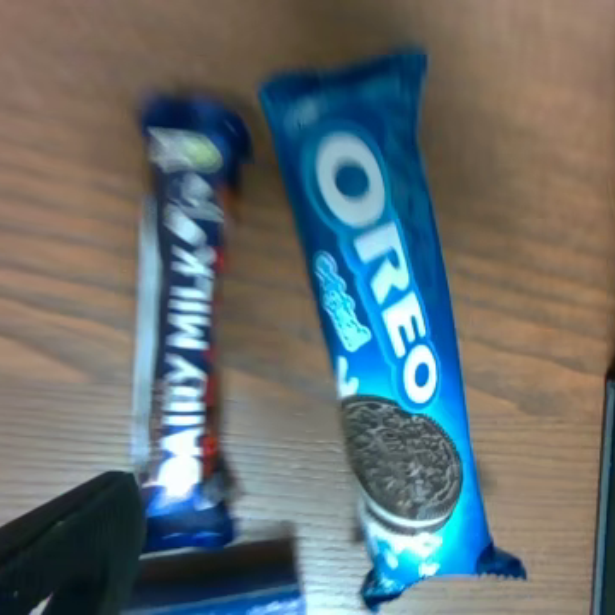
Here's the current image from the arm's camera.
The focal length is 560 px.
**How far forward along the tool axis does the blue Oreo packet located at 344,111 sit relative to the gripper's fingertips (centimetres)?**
11.1 centimetres

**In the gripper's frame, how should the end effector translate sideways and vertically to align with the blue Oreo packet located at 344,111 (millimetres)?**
Left 14 millimetres and up 51 millimetres

